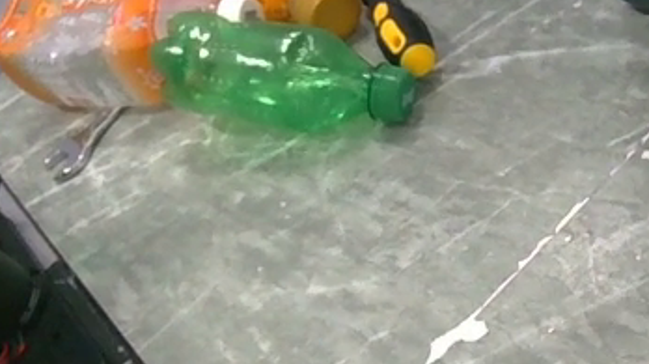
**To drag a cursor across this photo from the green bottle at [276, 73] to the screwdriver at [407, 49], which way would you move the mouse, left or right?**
right

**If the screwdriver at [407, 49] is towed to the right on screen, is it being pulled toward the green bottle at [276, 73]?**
no

